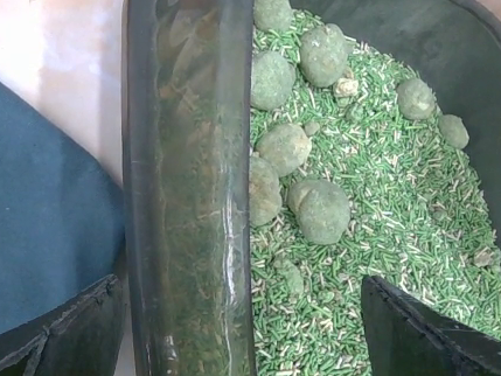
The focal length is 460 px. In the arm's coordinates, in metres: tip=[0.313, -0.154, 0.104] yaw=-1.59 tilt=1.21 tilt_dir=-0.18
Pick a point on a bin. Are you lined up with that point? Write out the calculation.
Bin: pixel (489, 23)
Spot straight below the gripper: (243, 288)
Offset right in the picture ≈ 0.171 m
Offset up in the picture ≈ 0.179 m
Picture right, in the arm's axes = (cos(yaw), sin(yaw)) = (cos(-1.59), sin(-1.59)) = (-0.019, -1.000)
Picture up, in the arm's axes = (-sin(yaw), cos(yaw)) = (1.000, -0.019)
Move = offset right × picture right + offset up × picture up = 0.171 × (-0.019, -1.000) + 0.179 × (1.000, -0.019) = (0.176, -0.174) m
Target = tip + move = (0.313, -0.154) + (0.176, -0.174) = (0.489, -0.328) m
Distance to move = √(0.176² + (-0.174)²) = 0.247 m
Lined up (within 0.02 m)? 0.247 ≥ 0.02, so no
